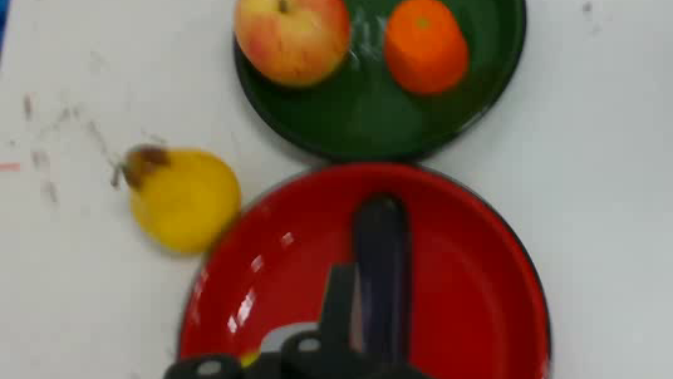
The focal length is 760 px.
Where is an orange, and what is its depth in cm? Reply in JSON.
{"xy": [425, 44], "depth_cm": 53.1}
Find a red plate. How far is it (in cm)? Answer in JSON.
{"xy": [481, 323], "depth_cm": 51.0}
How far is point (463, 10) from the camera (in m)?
0.587
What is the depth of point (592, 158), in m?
0.539
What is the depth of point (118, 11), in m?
0.637
